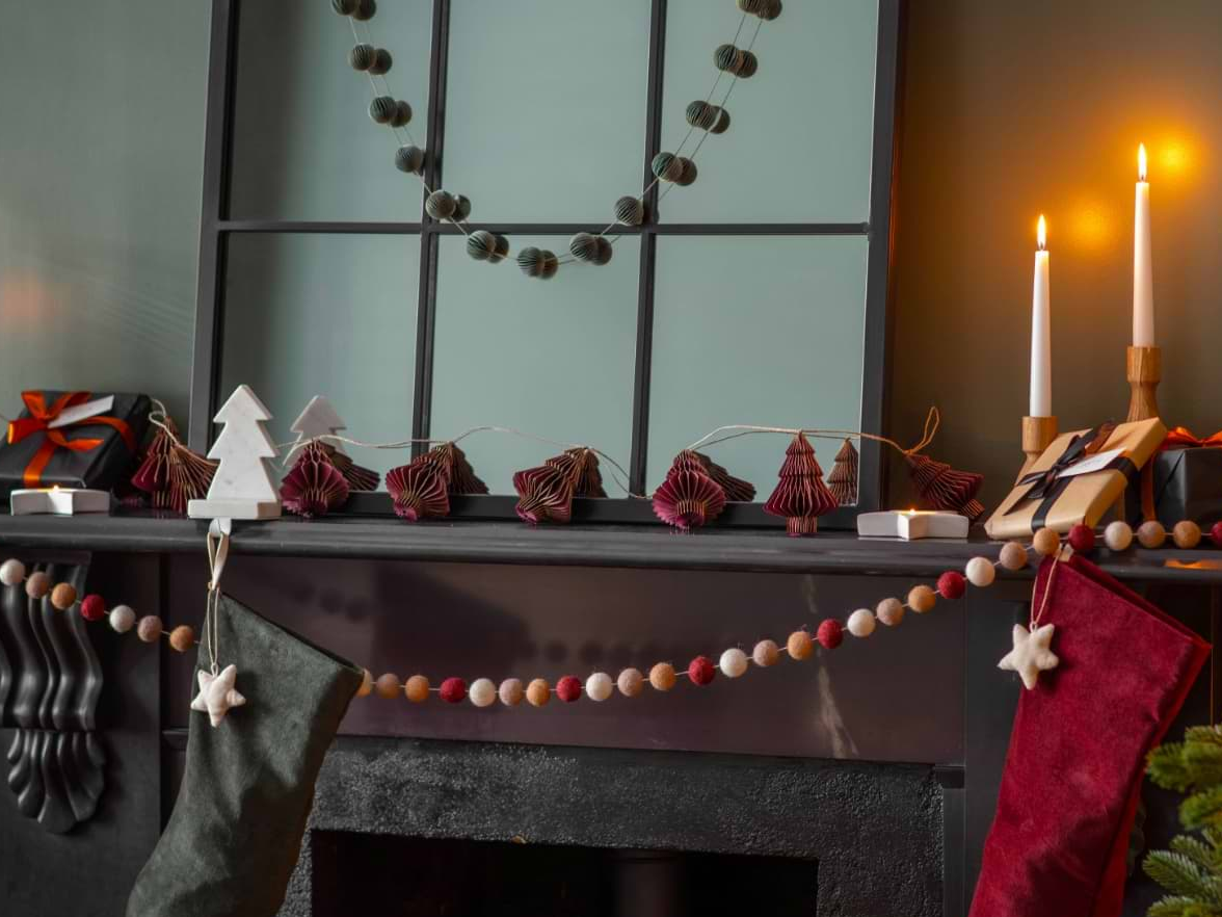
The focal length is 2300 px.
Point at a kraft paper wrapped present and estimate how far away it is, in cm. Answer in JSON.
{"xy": [1076, 479], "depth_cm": 215.3}
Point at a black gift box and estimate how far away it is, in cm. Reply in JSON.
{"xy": [63, 455], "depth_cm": 243.0}
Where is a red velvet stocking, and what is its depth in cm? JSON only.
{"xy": [1068, 806], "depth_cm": 206.7}
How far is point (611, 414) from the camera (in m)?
2.40
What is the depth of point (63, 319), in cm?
263.1
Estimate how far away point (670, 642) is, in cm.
230.9
